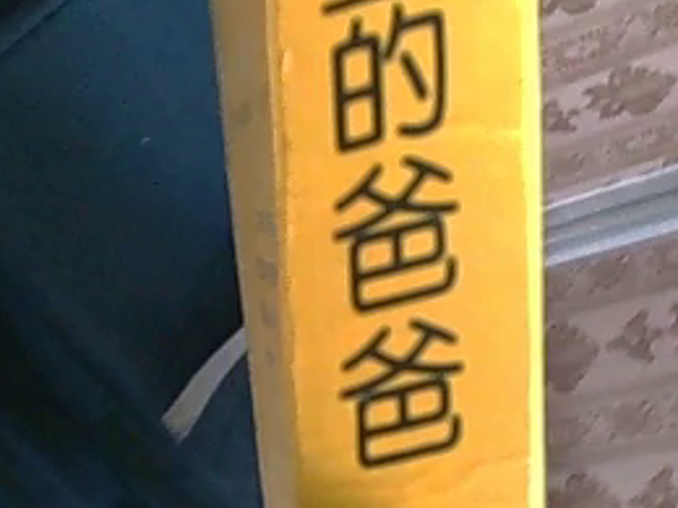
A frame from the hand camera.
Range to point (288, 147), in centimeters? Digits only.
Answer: 5.0
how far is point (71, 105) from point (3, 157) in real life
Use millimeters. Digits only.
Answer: 42
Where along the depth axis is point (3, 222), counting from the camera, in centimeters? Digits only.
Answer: 25.6
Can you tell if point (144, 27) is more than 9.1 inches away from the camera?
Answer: Yes.
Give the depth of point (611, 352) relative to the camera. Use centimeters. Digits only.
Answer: 88.1
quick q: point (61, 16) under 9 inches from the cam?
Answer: No.
